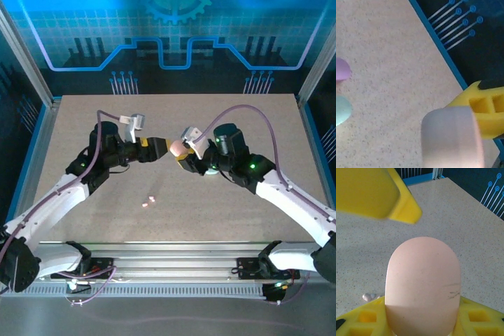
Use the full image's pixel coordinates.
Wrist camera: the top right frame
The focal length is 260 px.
Estimate the real-world distance between the pink charging case @ (452, 152) and the surface at (448, 67). Round it. Spell it out. -> sixty-four centimetres
Estimate the real-world distance between the surface at (436, 97) and the surface at (383, 68). Round it. Spell it out. -> sixteen centimetres
Estimate the real-world distance between the surface at (462, 137) and the surface at (352, 159). Round it. Spell it out. -> thirty-two centimetres
Estimate the real-world distance between the surface at (423, 88) and the surface at (406, 9). Round it. Spell it out. -> twenty-five centimetres
please estimate depth for the pink charging case @ (452, 152)
Round it. Spell it out. -> eleven centimetres
Camera-to-surface at (383, 68) range? Round it. Spell it out. -> fifty-four centimetres
